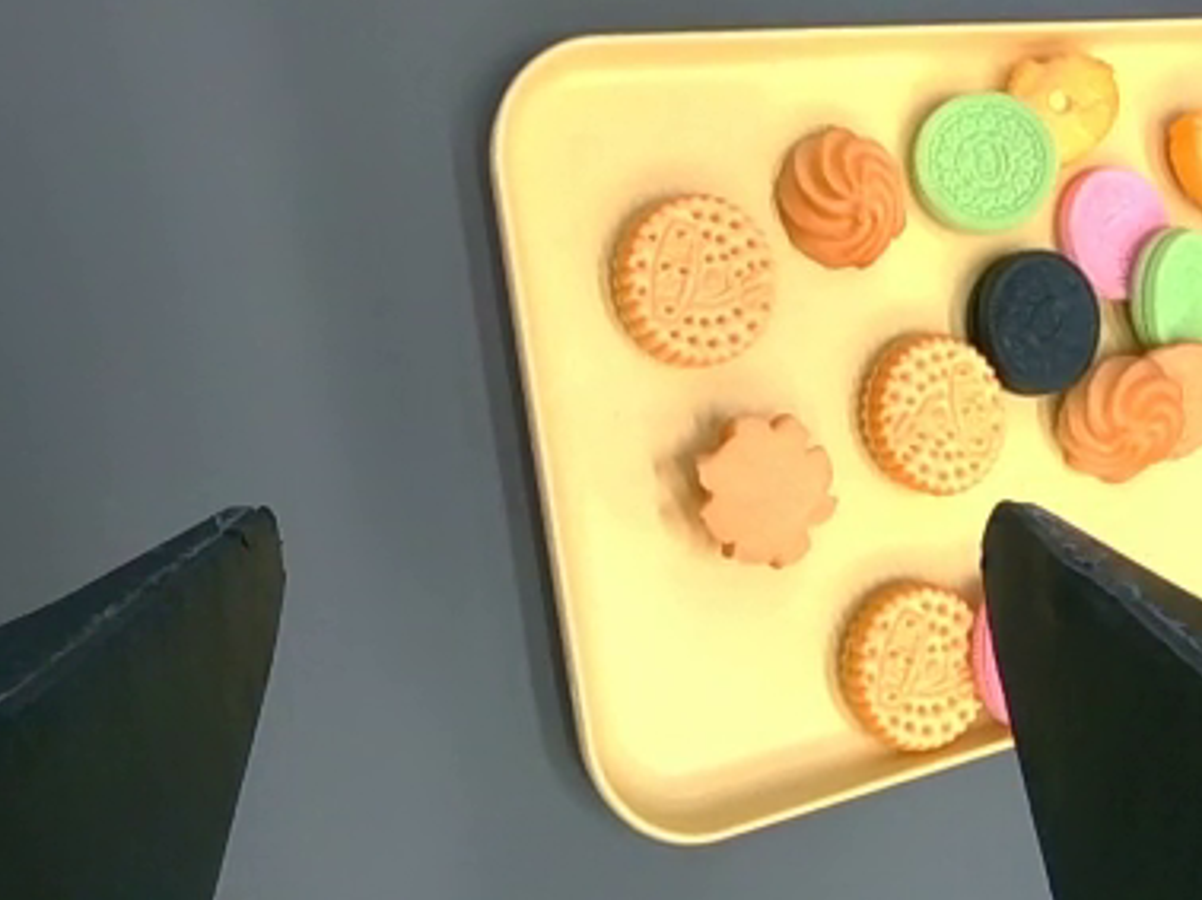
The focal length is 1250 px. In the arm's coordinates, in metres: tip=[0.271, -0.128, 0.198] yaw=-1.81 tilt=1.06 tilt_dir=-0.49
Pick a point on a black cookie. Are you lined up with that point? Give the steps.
Black cookie: pixel (1031, 297)
Spot straight below the gripper: (358, 544)
Error right in the picture: about 0.205 m
Error up in the picture: about 0.076 m
Picture right, in the arm's axes = (cos(yaw), sin(yaw)) = (cos(-1.81), sin(-1.81)) = (-0.237, -0.972)
Picture up, in the arm's axes = (-sin(yaw), cos(yaw)) = (0.972, -0.237)
Move = error right * picture right + error up * picture up = 0.205 * (-0.237, -0.972) + 0.076 * (0.972, -0.237) = (0.025, -0.217) m
New position = tip + move = (0.271, -0.128) + (0.025, -0.217) = (0.296, -0.345) m
Length of the move = sqrt(0.025^2 + (-0.217)^2) = 0.218 m
Lined up (within 0.02 m)? 0.218 >= 0.02, so no
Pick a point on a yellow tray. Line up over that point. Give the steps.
Yellow tray: pixel (713, 726)
Spot straight below the gripper: (358, 544)
Error right in the picture: about 0.101 m
Error up in the picture: about -0.051 m
Picture right, in the arm's axes = (cos(yaw), sin(yaw)) = (cos(-1.81), sin(-1.81)) = (-0.237, -0.972)
Picture up, in the arm's axes = (-sin(yaw), cos(yaw)) = (0.972, -0.237)
Move = error right * picture right + error up * picture up = 0.101 * (-0.237, -0.972) + (-0.051) * (0.972, -0.237) = (-0.074, -0.086) m
New position = tip + move = (0.271, -0.128) + (-0.074, -0.086) = (0.197, -0.214) m
Length of the move = sqrt((-0.074)^2 + (-0.086)^2) = 0.113 m
Lined up to begin with (within 0.02 m)? 0.113 >= 0.02, so no
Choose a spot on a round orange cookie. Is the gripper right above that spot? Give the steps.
Round orange cookie: pixel (933, 421)
Spot straight below the gripper: (358, 544)
Error right in the picture: about 0.168 m
Error up in the picture: about 0.036 m
Picture right, in the arm's axes = (cos(yaw), sin(yaw)) = (cos(-1.81), sin(-1.81)) = (-0.237, -0.972)
Picture up, in the arm's axes = (-sin(yaw), cos(yaw)) = (0.972, -0.237)
Move = error right * picture right + error up * picture up = 0.168 * (-0.237, -0.972) + 0.036 * (0.972, -0.237) = (-0.005, -0.172) m
New position = tip + move = (0.271, -0.128) + (-0.005, -0.172) = (0.266, -0.300) m
Length of the move = sqrt((-0.005)^2 + (-0.172)^2) = 0.172 m
Lined up (within 0.02 m)? 0.172 >= 0.02, so no
